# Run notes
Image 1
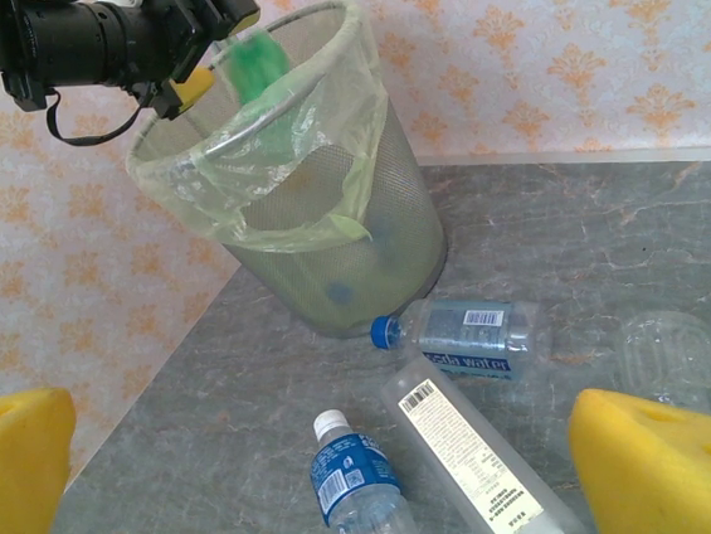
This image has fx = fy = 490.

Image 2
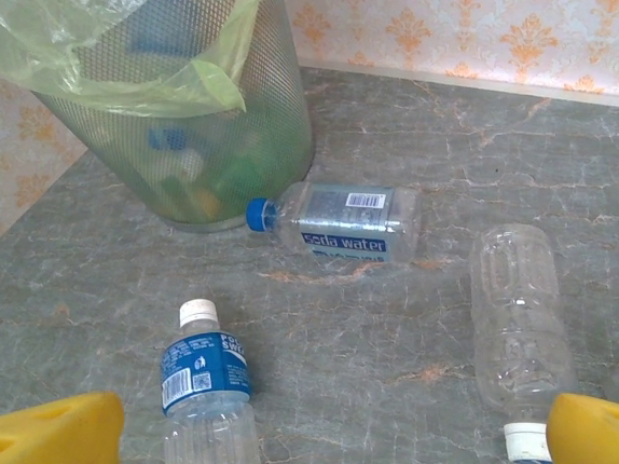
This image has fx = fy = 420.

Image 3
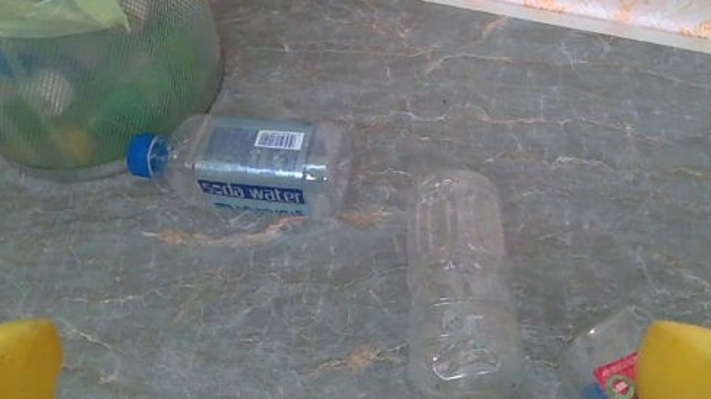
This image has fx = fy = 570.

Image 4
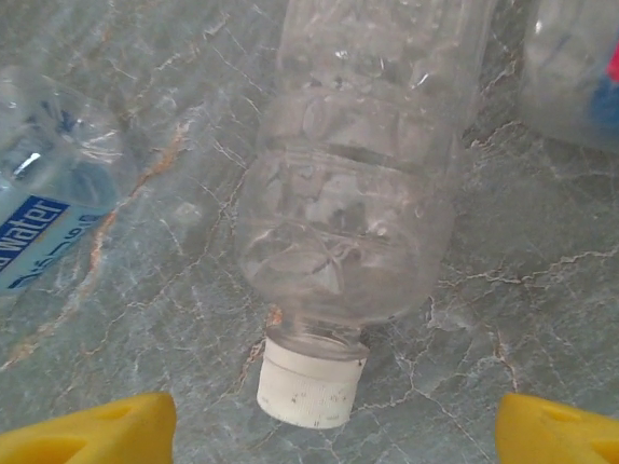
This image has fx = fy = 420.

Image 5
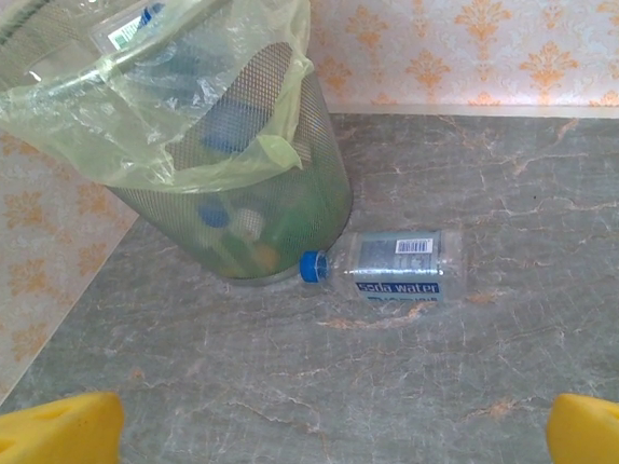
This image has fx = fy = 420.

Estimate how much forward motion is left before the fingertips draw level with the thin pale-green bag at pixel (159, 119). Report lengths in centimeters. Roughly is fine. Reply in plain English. About 20cm, forward only.
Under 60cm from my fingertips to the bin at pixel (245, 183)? Yes.
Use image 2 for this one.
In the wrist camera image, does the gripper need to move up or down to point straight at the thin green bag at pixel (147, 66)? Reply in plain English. Up, in its own frame.
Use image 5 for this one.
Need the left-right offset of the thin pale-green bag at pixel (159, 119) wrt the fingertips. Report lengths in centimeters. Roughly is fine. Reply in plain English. Probably 11cm left.
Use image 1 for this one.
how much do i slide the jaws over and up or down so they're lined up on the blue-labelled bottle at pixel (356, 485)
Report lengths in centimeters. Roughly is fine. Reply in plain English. You'd go 3cm right and 26cm down.
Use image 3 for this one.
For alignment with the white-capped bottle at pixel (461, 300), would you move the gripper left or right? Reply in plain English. Right, no doubt.
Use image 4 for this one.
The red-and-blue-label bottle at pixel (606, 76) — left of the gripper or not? No.
